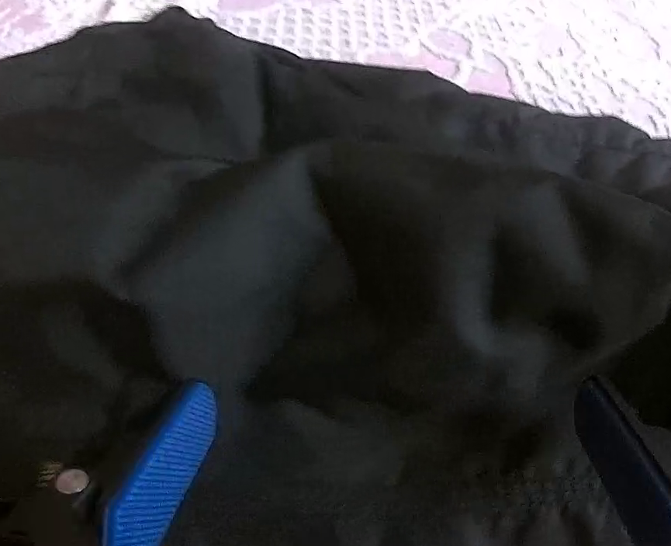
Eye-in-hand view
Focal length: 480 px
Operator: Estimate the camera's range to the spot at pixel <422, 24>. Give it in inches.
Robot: 11 in
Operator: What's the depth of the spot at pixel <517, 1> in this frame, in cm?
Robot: 29 cm
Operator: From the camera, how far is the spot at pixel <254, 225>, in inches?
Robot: 5 in
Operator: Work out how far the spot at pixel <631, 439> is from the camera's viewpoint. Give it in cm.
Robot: 8 cm
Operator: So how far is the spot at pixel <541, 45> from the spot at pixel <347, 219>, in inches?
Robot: 9 in
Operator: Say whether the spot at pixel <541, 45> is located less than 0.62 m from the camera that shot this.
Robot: yep
